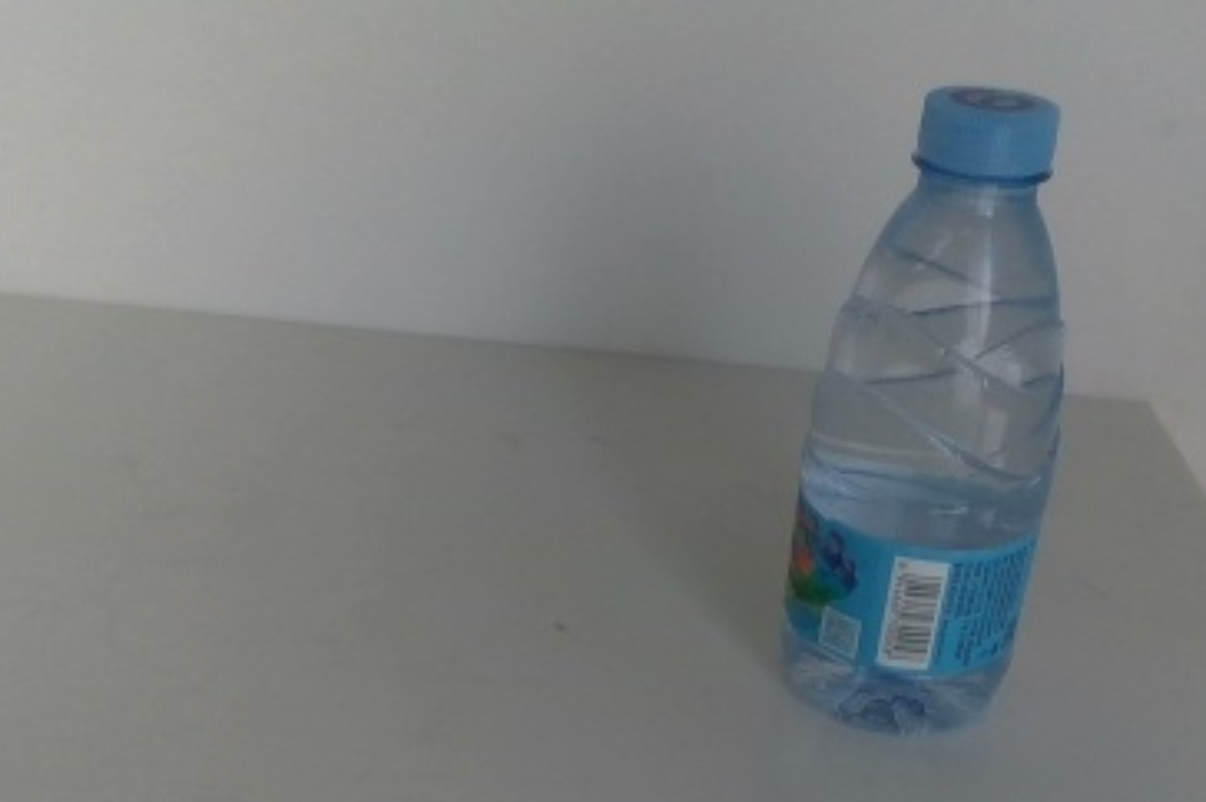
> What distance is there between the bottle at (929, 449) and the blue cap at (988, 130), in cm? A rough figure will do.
~8 cm
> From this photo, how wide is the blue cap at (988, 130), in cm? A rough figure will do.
That'd be about 3 cm.
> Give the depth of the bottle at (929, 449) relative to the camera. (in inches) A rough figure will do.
15 in or so.
